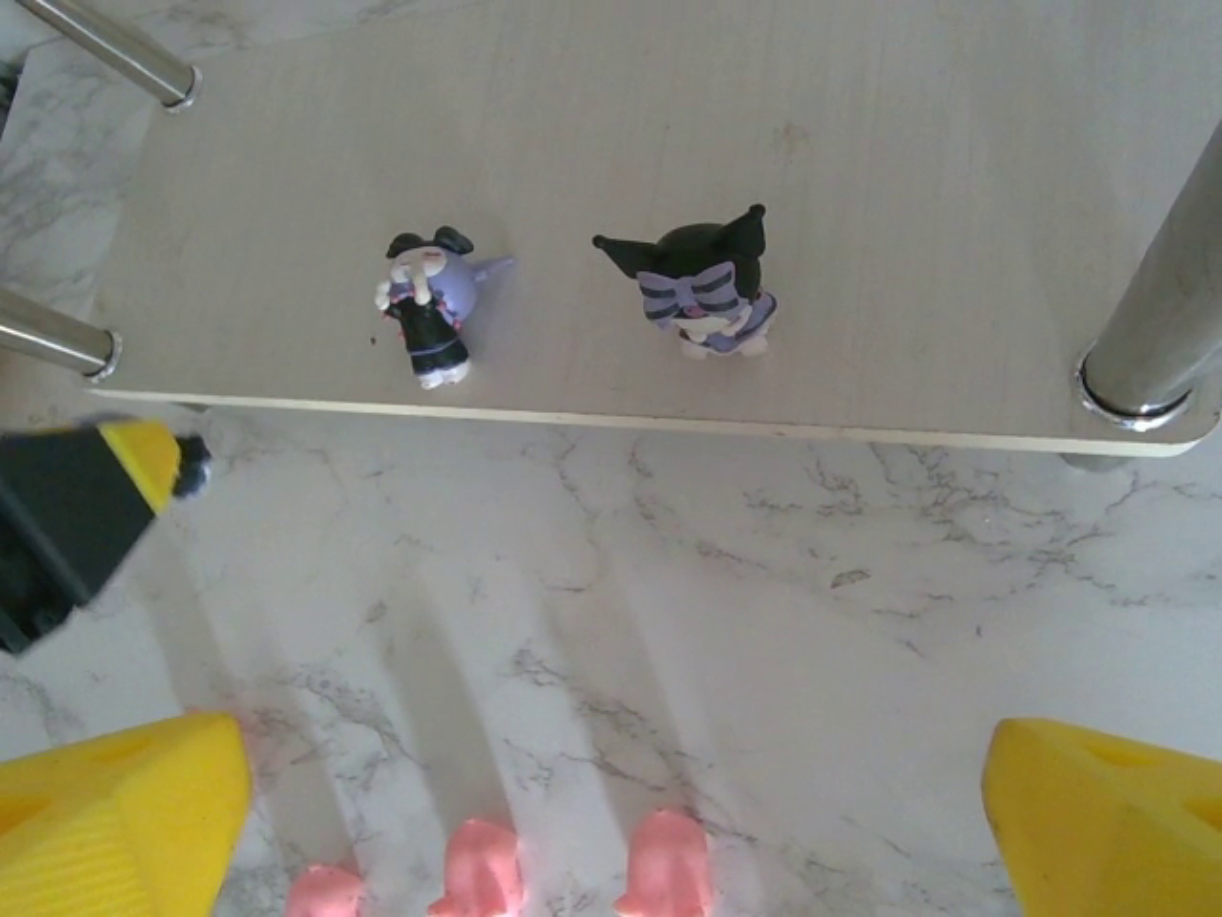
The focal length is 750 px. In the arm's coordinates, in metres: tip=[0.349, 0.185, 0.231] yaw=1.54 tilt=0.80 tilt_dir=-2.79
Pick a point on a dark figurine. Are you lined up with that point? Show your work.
Dark figurine: pixel (697, 277)
Going straight down, the gripper lands at: (824, 715)
Offset right in the picture: about -0.012 m
Offset up in the picture: about 0.123 m
Picture right, in the arm's axes = (cos(yaw), sin(yaw)) = (cos(1.54), sin(1.54)) = (0.031, 1.000)
Picture up, in the arm's axes = (-sin(yaw), cos(yaw)) = (-1.000, 0.031)
Move = offset right * picture right + offset up * picture up = -0.012 * (0.031, 1.000) + 0.123 * (-1.000, 0.031) = (-0.123, -0.008) m
Goal = tip + move = (0.349, 0.185) + (-0.123, -0.008) = (0.226, 0.177) m
Distance to move = sqrt((-0.123)^2 + (-0.008)^2) = 0.123 m
Lined up (within 0.02 m)? 0.123 >= 0.02, so no
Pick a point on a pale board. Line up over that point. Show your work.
Pale board: pixel (969, 167)
Going straight down, the gripper lands at: (824, 715)
Offset right in the picture: about 0.069 m
Offset up in the picture: about 0.174 m
Picture right, in the arm's axes = (cos(yaw), sin(yaw)) = (cos(1.54), sin(1.54)) = (0.031, 1.000)
Picture up, in the arm's axes = (-sin(yaw), cos(yaw)) = (-1.000, 0.031)
Move = offset right * picture right + offset up * picture up = 0.069 * (0.031, 1.000) + 0.174 * (-1.000, 0.031) = (-0.172, 0.074) m
Goal = tip + move = (0.349, 0.185) + (-0.172, 0.074) = (0.177, 0.259) m
Distance to move = sqrt((-0.172)^2 + 0.074^2) = 0.187 m
Lined up already (within 0.02 m)? 0.187 >= 0.02, so no
